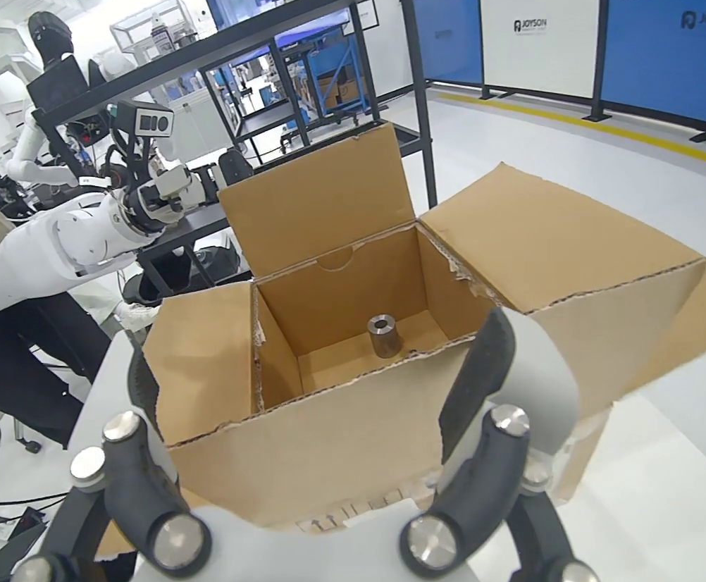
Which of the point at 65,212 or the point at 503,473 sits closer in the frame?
the point at 503,473

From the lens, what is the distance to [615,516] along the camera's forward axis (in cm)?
28.3

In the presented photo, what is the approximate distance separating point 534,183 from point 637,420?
9.90 inches

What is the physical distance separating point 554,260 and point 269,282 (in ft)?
1.002

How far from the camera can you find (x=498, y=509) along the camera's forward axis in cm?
6.2

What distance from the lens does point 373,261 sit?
45.9 cm

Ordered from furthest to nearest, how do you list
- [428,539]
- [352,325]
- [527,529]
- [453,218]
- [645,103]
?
[645,103] → [352,325] → [453,218] → [527,529] → [428,539]

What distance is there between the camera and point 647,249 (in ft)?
0.852

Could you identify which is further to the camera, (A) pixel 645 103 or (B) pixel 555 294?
(A) pixel 645 103

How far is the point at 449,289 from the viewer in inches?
15.85

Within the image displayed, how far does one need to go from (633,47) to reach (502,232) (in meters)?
2.580

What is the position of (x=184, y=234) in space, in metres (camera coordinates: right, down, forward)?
(-0.413, -0.129, 0.797)

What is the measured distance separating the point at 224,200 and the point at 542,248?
0.333 m

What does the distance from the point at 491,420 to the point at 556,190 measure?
338mm

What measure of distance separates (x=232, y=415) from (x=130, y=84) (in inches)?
26.50

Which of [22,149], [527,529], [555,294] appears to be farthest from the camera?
[22,149]

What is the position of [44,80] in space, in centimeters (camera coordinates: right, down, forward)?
(-114.6, -78.5, 110.7)

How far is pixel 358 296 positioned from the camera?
0.487 meters

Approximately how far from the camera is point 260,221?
0.400 metres

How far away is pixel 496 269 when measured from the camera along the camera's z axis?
0.315 meters

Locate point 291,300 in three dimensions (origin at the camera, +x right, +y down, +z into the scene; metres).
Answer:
(-0.085, 0.019, 0.454)

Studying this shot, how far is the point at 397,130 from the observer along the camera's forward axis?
0.904m

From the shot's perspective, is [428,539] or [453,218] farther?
[453,218]
